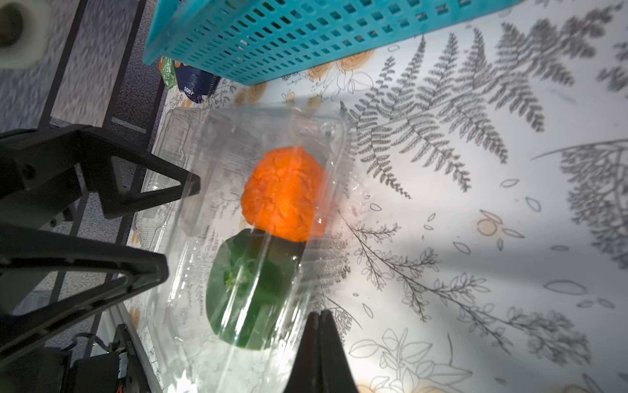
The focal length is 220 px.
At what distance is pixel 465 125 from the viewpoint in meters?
0.121

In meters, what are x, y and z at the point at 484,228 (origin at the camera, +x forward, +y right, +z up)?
(0.107, 0.082, -0.014)

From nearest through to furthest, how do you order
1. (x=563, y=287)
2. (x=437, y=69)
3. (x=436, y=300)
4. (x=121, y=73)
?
(x=563, y=287), (x=436, y=300), (x=437, y=69), (x=121, y=73)

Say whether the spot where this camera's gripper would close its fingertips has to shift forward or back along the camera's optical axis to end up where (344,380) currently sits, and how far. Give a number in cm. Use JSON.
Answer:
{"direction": "back", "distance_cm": 3.4}

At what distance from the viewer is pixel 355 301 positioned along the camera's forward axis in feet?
0.464

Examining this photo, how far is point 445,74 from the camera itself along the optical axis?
0.439ft

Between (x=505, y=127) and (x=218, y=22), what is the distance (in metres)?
0.194

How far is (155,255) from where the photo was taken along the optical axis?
10.5cm

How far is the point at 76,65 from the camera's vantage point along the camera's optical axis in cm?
51.4

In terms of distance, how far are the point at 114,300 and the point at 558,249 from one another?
19.7 cm

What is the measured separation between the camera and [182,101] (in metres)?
0.492

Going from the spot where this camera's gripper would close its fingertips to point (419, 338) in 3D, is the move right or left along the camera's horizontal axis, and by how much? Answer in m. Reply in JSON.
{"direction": "right", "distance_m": 0.053}

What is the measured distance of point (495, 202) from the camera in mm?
106

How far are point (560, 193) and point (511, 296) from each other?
0.046m

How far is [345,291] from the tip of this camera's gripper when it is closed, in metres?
0.056

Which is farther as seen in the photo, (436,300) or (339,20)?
(339,20)

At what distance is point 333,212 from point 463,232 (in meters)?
0.080

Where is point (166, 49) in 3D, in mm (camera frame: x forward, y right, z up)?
(202, -138, 127)

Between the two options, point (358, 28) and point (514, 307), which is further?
point (358, 28)

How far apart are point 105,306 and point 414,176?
0.565 feet

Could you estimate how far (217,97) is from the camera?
1.191 ft

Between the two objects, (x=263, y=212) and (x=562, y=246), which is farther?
(x=263, y=212)

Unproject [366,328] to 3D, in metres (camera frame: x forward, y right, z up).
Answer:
(0.133, 0.030, -0.074)

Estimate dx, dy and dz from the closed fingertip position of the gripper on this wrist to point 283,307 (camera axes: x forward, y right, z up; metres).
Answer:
(0.040, -0.021, -0.012)

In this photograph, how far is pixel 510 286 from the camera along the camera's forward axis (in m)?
0.097

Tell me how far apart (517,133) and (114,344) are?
639 millimetres

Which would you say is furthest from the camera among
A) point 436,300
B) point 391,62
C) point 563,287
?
point 391,62
